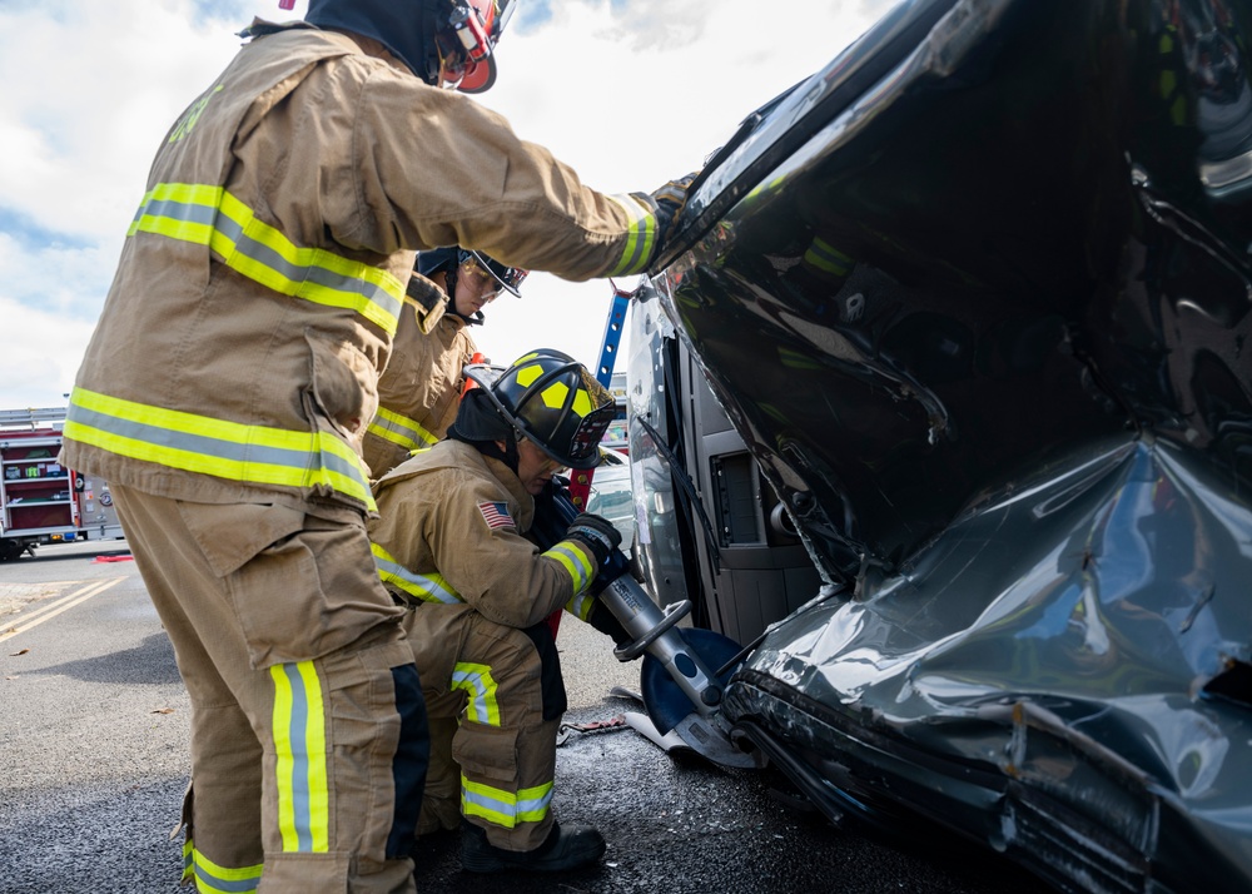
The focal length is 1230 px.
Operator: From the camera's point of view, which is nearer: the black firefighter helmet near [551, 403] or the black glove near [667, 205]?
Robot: The black glove.
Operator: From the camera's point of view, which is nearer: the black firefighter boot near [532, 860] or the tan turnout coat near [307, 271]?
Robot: The tan turnout coat.
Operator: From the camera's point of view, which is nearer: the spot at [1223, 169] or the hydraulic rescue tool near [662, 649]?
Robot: The spot at [1223, 169].
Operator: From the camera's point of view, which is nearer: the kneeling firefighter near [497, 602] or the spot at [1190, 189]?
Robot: The spot at [1190, 189].
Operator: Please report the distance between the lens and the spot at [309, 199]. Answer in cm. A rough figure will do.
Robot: 196 centimetres.
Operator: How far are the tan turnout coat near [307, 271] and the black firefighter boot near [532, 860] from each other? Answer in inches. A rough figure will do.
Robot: 54 inches.
